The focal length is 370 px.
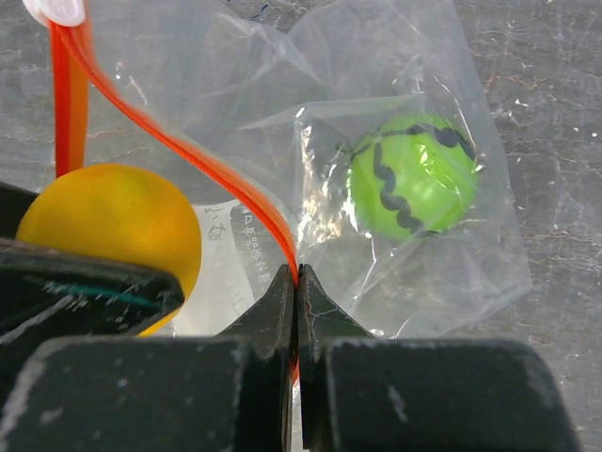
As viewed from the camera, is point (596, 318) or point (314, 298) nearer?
point (314, 298)

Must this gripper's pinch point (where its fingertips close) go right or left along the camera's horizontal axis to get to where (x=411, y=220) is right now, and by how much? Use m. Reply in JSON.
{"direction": "right", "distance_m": 0.087}

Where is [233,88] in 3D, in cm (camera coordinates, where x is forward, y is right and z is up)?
(29.2, -5.4, 11.0)

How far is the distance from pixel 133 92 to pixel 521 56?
304mm

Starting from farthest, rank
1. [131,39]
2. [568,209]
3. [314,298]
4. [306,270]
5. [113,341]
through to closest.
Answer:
[131,39]
[568,209]
[306,270]
[314,298]
[113,341]

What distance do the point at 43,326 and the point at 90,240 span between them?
0.03 metres

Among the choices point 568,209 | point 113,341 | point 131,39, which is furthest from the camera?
point 131,39

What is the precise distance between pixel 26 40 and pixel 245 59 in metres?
0.19

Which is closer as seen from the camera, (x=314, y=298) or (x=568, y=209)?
(x=314, y=298)

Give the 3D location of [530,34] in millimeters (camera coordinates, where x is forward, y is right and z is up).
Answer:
(267, 169, 142)

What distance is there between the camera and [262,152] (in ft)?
0.97

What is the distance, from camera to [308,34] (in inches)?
11.14

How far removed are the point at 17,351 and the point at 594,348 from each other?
360 mm

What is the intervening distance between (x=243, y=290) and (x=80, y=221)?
7.38 inches

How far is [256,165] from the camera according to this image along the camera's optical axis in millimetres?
296

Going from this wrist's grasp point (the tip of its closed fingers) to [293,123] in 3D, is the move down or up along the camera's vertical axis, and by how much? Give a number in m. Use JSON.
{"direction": "up", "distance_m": 0.098}

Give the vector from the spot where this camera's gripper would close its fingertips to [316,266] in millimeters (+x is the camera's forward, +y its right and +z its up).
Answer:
(149, 15, -15)

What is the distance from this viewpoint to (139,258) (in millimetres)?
119

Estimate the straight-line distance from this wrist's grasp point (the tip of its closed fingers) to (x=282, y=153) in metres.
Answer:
0.16

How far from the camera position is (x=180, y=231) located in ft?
0.42

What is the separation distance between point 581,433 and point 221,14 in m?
0.44

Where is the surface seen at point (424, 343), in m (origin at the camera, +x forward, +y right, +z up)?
(0.034, 0.012, -0.011)

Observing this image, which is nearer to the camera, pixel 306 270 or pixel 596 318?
pixel 306 270

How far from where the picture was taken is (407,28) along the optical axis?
0.904ft

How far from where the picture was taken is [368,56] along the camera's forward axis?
28.0 cm

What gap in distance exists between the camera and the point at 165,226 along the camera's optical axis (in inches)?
4.91

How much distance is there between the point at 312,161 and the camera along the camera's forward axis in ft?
0.95
